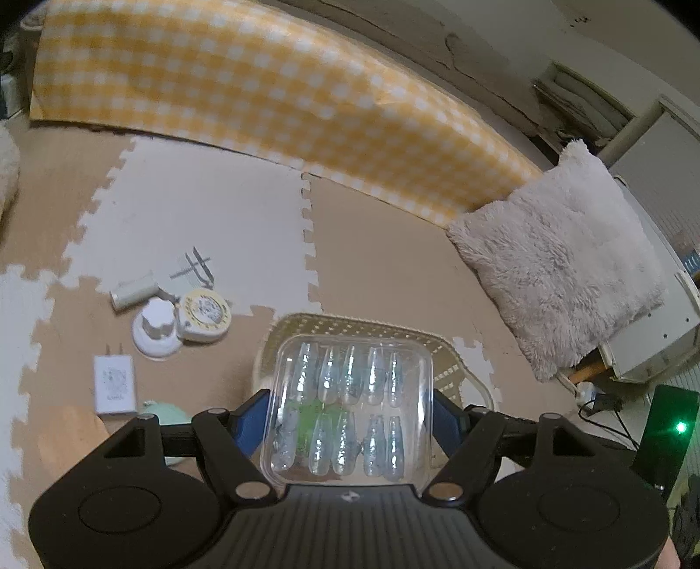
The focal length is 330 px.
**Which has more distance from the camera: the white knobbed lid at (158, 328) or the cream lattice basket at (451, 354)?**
Looks like the cream lattice basket.

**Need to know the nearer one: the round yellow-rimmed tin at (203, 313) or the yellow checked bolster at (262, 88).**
The round yellow-rimmed tin, I think.

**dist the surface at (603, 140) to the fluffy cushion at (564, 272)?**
I get 55.2 in.

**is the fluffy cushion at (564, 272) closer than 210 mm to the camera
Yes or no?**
no

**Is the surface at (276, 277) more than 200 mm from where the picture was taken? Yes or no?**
yes

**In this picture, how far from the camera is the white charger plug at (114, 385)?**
Approximately 7.6 in.

